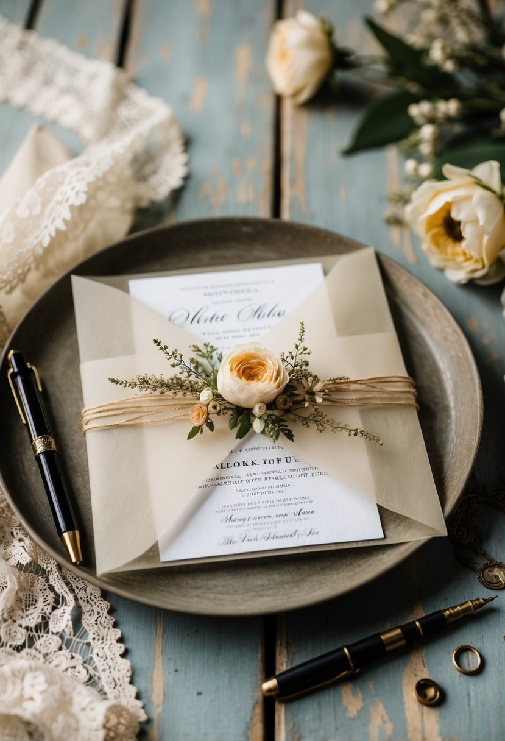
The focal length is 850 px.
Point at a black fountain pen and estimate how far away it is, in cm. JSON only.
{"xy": [361, 654], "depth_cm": 43.3}
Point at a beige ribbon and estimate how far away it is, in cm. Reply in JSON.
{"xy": [183, 405], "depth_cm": 46.6}
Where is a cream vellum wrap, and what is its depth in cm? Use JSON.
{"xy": [179, 464], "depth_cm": 45.7}
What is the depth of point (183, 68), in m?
0.682
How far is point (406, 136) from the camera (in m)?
0.630
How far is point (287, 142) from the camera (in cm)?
64.5
